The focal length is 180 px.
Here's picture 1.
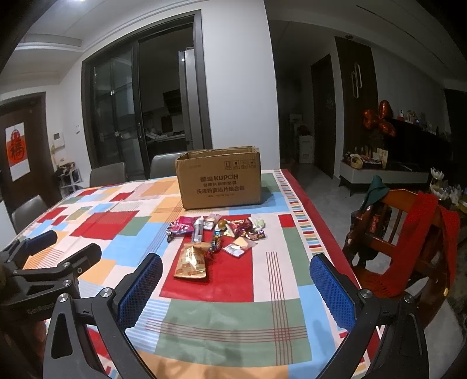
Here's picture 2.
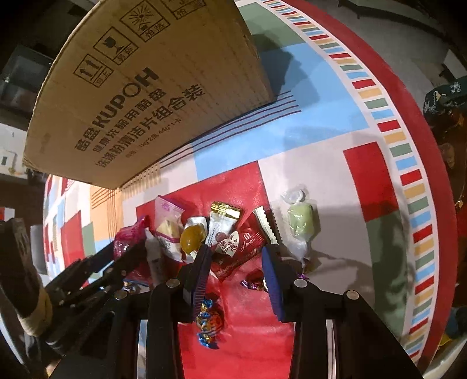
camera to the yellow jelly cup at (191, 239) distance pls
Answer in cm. About 14.8 cm from the camera.
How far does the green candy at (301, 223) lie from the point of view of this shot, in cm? Close to 12.1 cm.
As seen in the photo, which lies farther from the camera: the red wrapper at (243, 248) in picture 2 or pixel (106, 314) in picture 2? Farther: the red wrapper at (243, 248) in picture 2
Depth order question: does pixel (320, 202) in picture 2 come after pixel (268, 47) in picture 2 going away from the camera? No
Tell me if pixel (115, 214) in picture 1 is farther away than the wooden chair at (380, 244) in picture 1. Yes
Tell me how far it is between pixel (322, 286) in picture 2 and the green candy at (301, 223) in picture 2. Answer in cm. approx 5.5 cm
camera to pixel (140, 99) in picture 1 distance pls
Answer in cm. Maybe 145.7 cm.
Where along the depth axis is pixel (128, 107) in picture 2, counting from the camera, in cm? About 10.1 cm.
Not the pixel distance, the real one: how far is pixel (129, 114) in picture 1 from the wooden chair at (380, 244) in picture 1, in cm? Straight line: 220.8 cm.
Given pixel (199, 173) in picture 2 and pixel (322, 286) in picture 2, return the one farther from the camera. pixel (199, 173) in picture 2
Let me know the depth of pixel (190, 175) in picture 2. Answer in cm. 17.2 cm.
